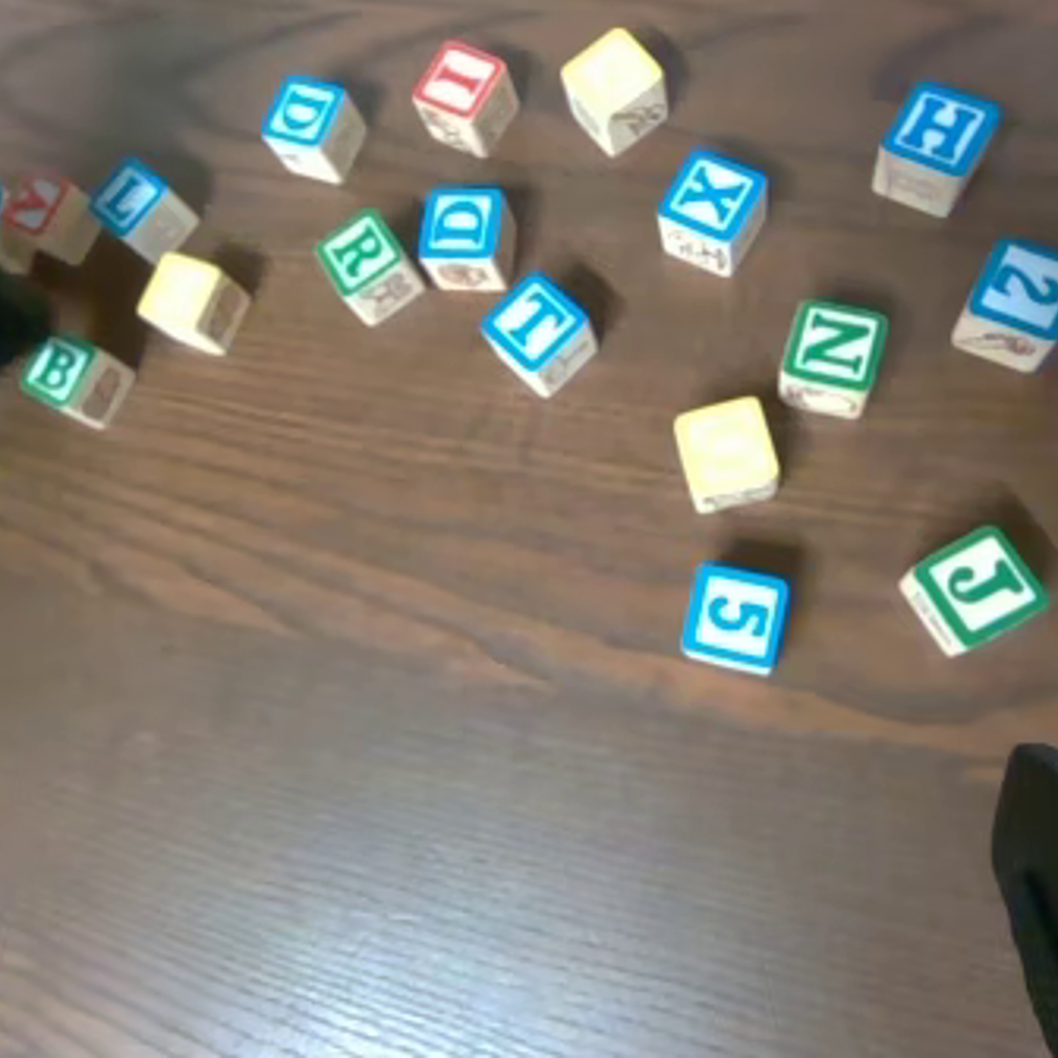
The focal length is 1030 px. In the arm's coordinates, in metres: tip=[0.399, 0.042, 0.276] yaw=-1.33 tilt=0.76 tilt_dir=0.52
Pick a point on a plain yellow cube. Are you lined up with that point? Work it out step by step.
Plain yellow cube: pixel (196, 300)
Going straight down, the gripper lands at: (664, 816)
Gap right in the picture ≈ -0.178 m
Gap up in the picture ≈ 0.203 m
Picture right, in the arm's axes = (cos(yaw), sin(yaw)) = (cos(-1.33), sin(-1.33)) = (0.238, -0.971)
Picture up, in the arm's axes = (-sin(yaw), cos(yaw)) = (0.971, 0.238)
Move = gap right × picture right + gap up × picture up = -0.178 × (0.238, -0.971) + 0.203 × (0.971, 0.238) = (0.155, 0.221) m
Goal = tip + move = (0.399, 0.042) + (0.155, 0.221) = (0.554, 0.263) m
Distance to move = √(0.155² + 0.221²) = 0.270 m
Lined up (within 0.02 m)? 0.270 ≥ 0.02, so no
